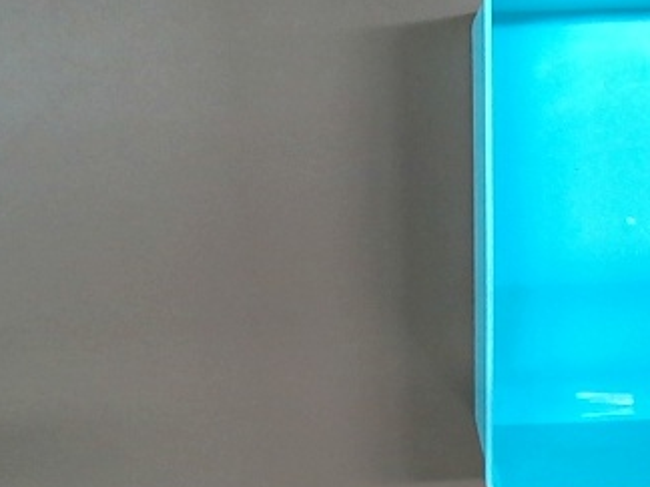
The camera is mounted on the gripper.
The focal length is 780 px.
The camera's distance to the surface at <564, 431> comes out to 56 centimeters.
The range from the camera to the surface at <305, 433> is 58 centimeters.
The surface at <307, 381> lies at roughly 57 centimeters from the camera.
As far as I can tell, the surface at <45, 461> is 58 centimeters from the camera.
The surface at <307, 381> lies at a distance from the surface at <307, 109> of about 20 centimeters.
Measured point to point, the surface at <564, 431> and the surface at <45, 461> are 39 centimeters apart.
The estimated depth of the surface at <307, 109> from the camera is 54 centimeters.
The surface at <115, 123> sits 55 centimeters from the camera.
